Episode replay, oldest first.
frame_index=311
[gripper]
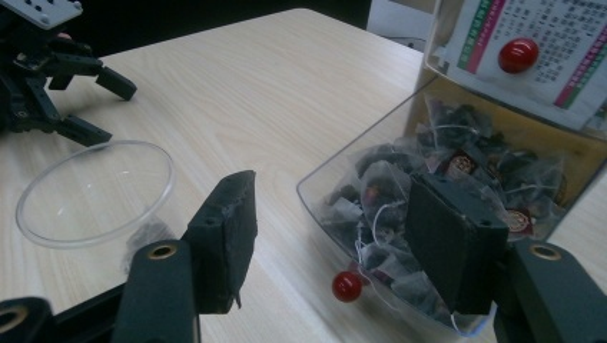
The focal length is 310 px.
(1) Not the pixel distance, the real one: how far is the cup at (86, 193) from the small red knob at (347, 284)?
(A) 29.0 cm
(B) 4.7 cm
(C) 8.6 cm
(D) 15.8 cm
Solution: (D)
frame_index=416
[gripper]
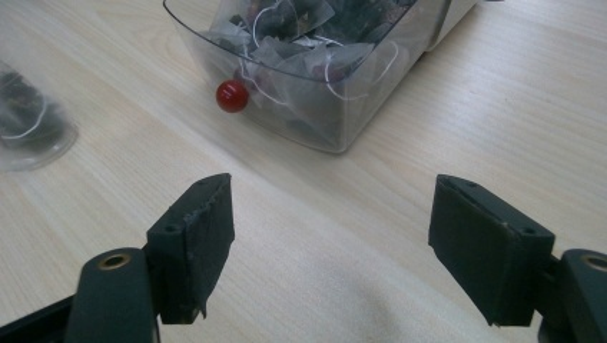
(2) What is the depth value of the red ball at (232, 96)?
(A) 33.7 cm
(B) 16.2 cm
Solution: (B)
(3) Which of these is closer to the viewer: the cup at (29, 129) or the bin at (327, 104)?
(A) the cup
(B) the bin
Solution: (B)
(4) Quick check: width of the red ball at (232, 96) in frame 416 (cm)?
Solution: 1.6 cm.
